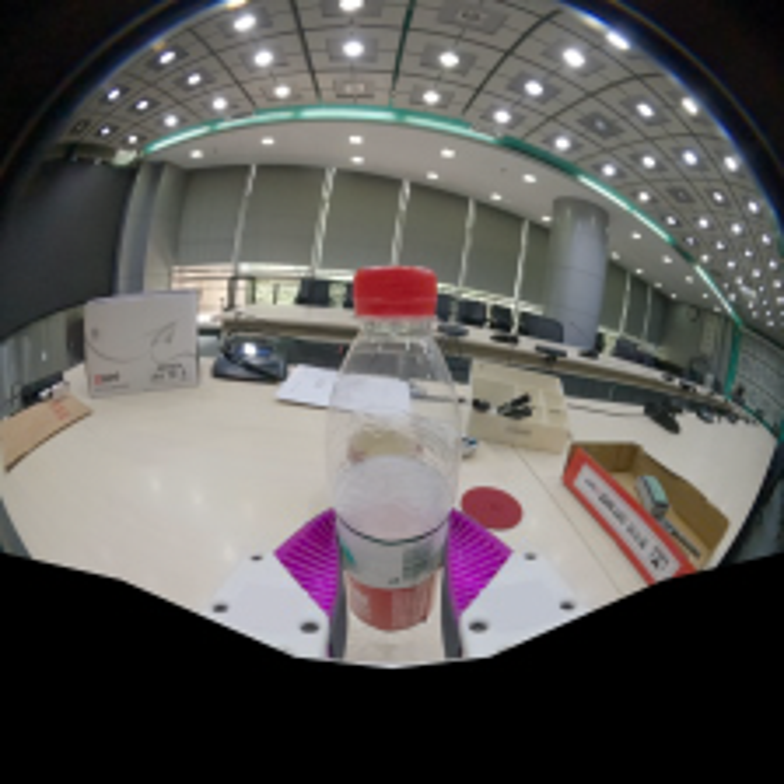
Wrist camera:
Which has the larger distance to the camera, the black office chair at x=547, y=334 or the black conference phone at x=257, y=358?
Farther: the black office chair
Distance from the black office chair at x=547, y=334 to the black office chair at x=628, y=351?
Somewhere around 152.2 cm.
